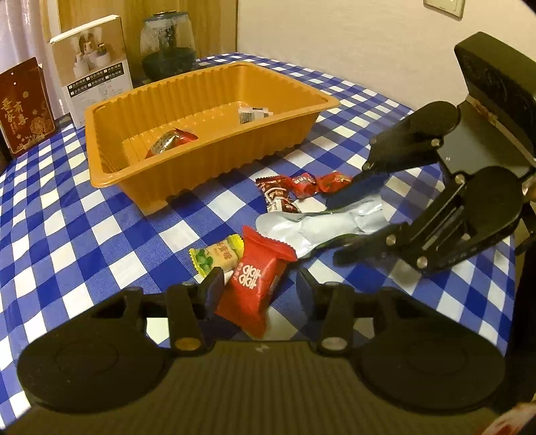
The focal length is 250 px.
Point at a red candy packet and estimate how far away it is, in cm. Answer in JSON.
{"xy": [244, 301], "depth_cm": 14.8}
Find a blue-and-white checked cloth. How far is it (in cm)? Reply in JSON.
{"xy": [75, 242], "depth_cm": 19.2}
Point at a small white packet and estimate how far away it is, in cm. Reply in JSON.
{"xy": [304, 231], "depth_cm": 19.0}
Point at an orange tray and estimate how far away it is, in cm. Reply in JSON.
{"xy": [201, 101], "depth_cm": 35.9}
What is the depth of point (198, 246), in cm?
20.4
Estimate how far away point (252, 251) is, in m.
0.16
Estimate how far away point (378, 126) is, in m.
0.37
